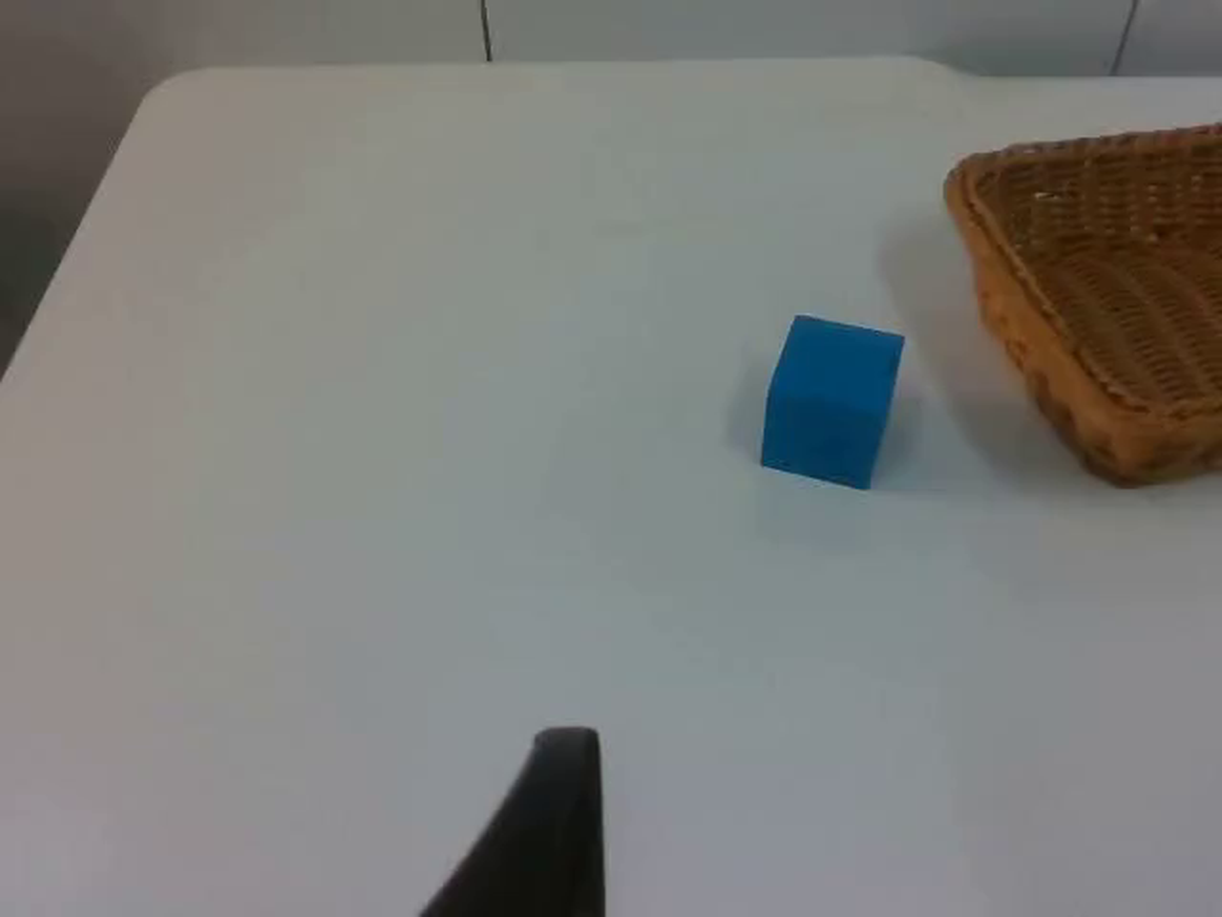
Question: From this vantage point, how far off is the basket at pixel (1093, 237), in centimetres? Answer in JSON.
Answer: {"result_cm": 59.4}

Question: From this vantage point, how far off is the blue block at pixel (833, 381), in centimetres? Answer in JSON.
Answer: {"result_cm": 49.3}

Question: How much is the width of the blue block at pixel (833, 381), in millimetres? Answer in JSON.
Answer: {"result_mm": 49}

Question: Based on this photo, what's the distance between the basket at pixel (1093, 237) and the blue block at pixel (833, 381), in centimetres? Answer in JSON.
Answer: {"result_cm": 19.7}

